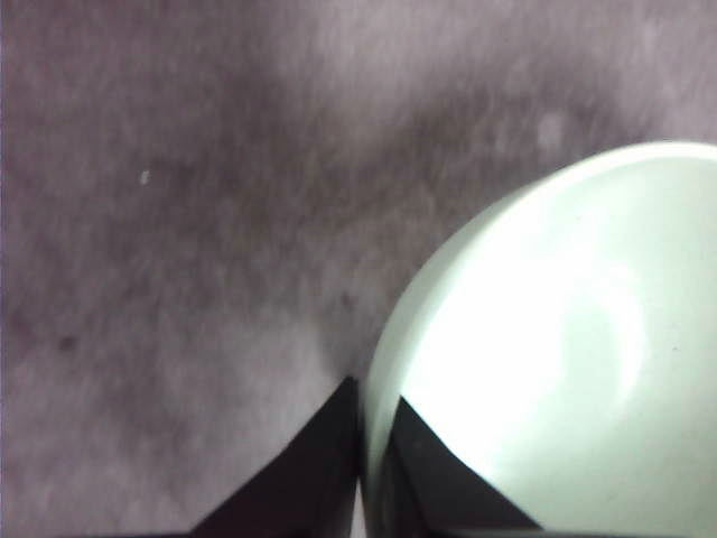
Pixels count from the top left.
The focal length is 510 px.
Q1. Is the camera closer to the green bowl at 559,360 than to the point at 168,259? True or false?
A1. false

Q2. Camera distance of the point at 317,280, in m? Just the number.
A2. 0.148

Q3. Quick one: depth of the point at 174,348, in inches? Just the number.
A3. 5.5

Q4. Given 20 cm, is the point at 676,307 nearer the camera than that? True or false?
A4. true

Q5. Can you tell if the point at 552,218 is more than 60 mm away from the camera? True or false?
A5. true

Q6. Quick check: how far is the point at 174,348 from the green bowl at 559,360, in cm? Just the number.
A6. 11.8

